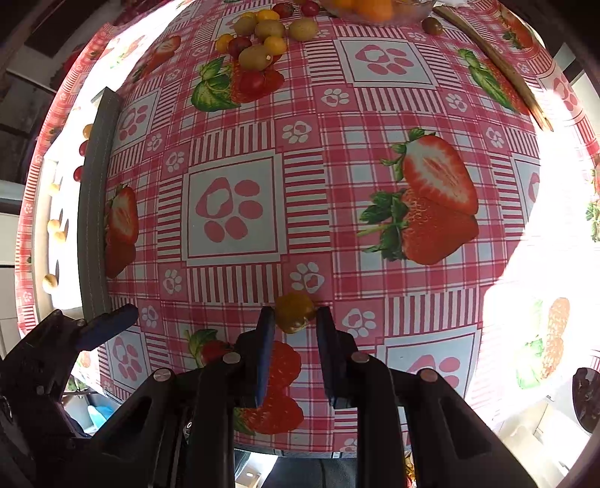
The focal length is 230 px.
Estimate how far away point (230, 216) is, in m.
0.14
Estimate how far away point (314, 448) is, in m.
0.12
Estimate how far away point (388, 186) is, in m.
0.13
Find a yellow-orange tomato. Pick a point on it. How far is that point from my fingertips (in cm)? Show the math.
Where the fingertips would meet: pixel (296, 319), depth ≈ 12.9 cm
Yellow-orange tomato: pixel (294, 309), depth ≈ 11.6 cm
Forward = object depth - fingertip depth = 11.6 - 12.9 = -1.3 cm
Right of the fingertips ≈ -0.1 cm
Down from the fingertips ≈ -0.9 cm
Distance = sqrt(forward^2 + right^2 + down^2) = sqrt((-1.3)^2 + (-0.1)^2 + (-0.9)^2) = 1.6 cm
